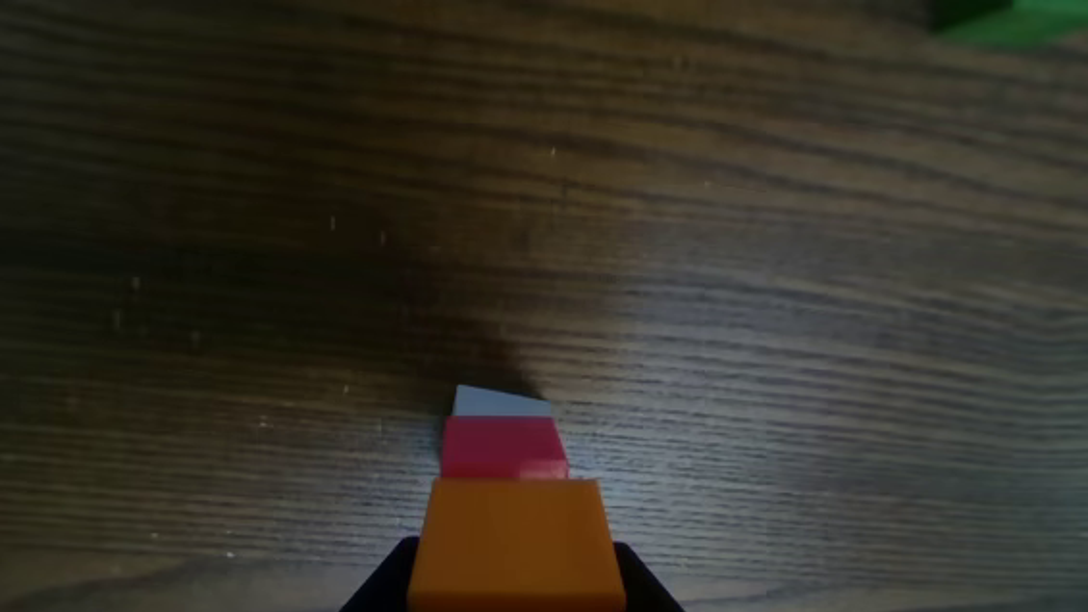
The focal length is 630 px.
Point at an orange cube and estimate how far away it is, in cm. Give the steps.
Location: (517, 599)
Opposite edges: (411, 586), (621, 586)
Size in the image = 621 − 411 = 210 px
Real size ≈ 2.5 cm
Depth = focal length × real size ÷ size in the image = 630 × 2.5 ÷ 210 = 7.5 cm
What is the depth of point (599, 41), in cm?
15.7
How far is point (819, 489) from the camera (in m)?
0.18
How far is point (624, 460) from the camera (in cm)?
17.9
